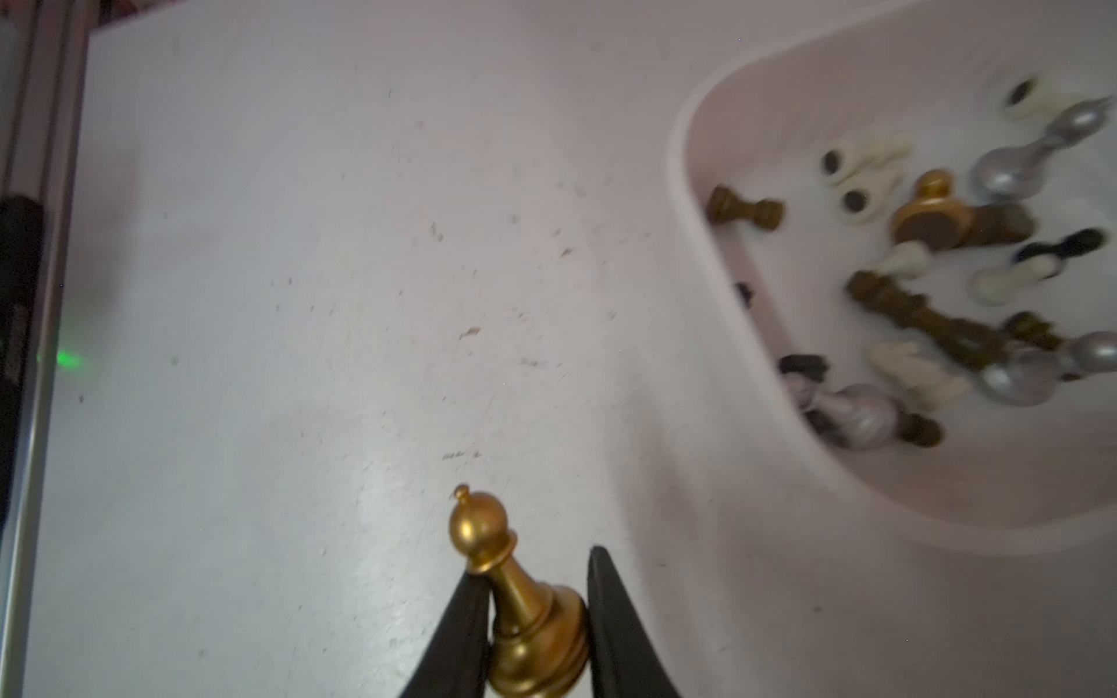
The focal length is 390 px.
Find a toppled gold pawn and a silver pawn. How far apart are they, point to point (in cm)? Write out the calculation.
Toppled gold pawn: at (727, 209), depth ≈ 18.9 cm
Silver pawn: at (998, 175), depth ≈ 18.4 cm
Gap across the image ≈ 12.7 cm
Depth gap = 18.9 - 18.4 = 0.5 cm
Straight-line distance = sqrt(gap across the image^2 + depth gap^2) = sqrt(12.7^2 + 0.5^2) = 12.7 cm
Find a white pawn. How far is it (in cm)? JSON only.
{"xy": [995, 284], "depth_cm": 17.1}
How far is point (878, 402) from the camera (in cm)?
16.0
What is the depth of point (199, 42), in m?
0.287
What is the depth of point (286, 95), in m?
0.262
